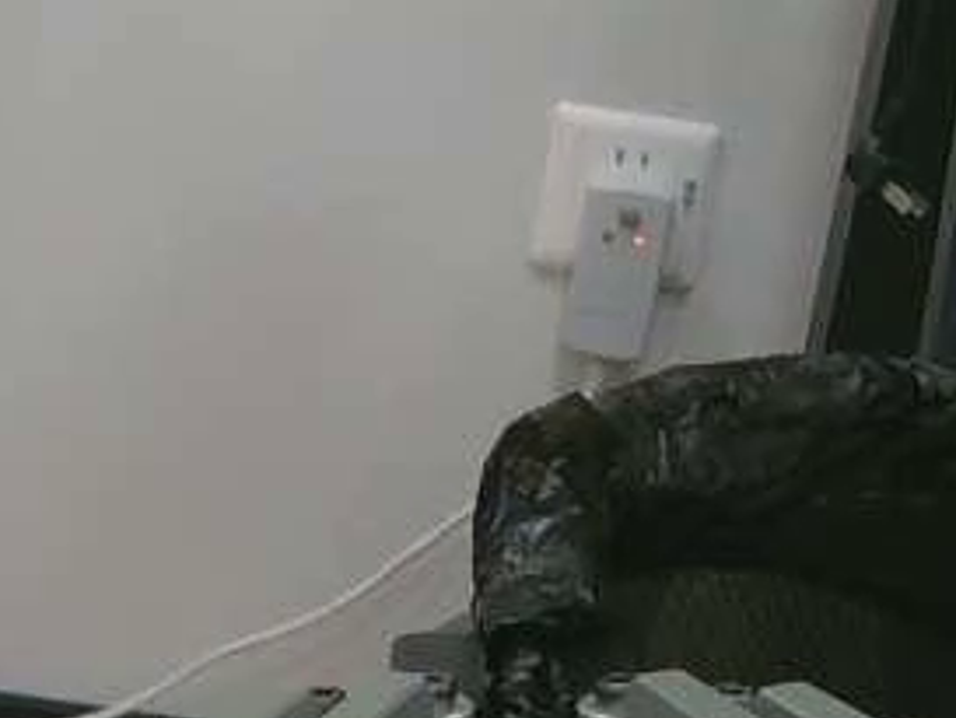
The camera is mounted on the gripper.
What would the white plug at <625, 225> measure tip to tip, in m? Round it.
0.08 m.

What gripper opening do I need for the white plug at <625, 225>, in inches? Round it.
2 in.

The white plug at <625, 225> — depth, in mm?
677 mm.

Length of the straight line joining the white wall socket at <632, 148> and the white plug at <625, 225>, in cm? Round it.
5 cm.

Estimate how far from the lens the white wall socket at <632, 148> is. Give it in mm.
698 mm.

